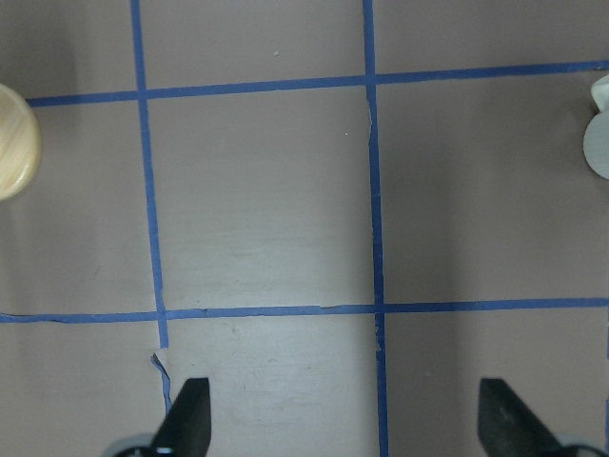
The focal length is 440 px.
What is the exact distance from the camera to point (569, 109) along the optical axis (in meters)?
0.435

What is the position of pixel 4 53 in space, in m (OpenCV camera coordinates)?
(-0.323, -0.189, 0.469)

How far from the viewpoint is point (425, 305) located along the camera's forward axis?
0.464 metres

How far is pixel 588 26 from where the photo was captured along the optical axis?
0.425 meters

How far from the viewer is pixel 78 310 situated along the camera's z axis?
0.492 metres

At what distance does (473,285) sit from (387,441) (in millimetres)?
195

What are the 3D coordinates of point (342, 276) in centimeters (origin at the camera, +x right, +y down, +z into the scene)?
(3.7, 4.9, 46.8)

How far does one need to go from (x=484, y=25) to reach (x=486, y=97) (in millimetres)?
70

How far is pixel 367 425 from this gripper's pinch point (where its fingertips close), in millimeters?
361

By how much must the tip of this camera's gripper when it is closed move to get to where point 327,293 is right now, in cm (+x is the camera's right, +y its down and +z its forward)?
(1.0, 1.0, 31.1)

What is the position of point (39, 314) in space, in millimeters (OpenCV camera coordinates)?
(-301, 95, 496)

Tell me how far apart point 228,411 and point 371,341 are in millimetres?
178

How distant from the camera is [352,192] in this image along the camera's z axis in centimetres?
45.8

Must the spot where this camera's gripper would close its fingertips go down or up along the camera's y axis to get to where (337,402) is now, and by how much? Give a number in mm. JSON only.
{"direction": "down", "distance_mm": 130}

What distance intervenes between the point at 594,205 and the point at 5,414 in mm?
687

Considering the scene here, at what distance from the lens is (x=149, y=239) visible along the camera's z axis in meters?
0.478

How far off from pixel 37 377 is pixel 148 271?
7.27 inches

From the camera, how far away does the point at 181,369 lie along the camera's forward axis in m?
0.491

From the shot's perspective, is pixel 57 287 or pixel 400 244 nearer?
pixel 400 244

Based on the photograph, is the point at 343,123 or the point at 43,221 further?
the point at 43,221

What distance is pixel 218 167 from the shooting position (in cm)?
46.5

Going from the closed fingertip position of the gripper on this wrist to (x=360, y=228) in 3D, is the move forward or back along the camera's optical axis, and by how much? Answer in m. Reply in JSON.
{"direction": "forward", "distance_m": 0.301}

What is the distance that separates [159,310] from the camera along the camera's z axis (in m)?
0.486

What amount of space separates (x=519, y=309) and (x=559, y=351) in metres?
0.062

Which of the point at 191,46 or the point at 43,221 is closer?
the point at 191,46
